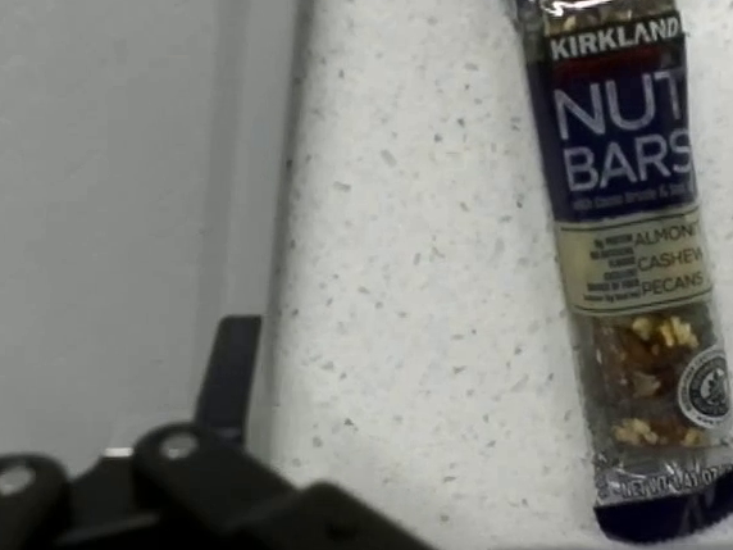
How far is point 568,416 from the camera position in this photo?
0.833 feet

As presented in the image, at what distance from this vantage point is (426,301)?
0.247 m

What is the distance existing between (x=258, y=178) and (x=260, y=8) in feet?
0.129

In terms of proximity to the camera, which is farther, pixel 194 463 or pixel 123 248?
pixel 123 248

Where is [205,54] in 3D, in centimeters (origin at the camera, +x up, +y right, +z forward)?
(5.5, -4.0, 23.0)

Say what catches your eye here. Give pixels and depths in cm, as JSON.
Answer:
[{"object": "grey tray", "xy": [24, 113], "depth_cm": 23.4}]

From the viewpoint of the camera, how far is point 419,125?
0.237 m

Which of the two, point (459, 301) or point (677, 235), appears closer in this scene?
point (677, 235)

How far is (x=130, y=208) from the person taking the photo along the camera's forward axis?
0.784 feet

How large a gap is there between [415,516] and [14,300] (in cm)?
12.3

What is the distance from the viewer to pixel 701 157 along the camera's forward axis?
23.8 centimetres

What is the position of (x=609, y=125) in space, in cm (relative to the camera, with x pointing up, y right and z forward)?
(3.5, 5.7, 21.9)

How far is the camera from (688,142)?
225mm

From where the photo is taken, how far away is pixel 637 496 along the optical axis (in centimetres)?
24.4

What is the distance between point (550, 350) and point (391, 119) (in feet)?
0.243

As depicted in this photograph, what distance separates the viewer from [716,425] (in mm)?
238

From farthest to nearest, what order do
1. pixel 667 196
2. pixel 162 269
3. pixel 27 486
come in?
pixel 162 269 → pixel 667 196 → pixel 27 486

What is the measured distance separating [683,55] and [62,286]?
0.543 ft
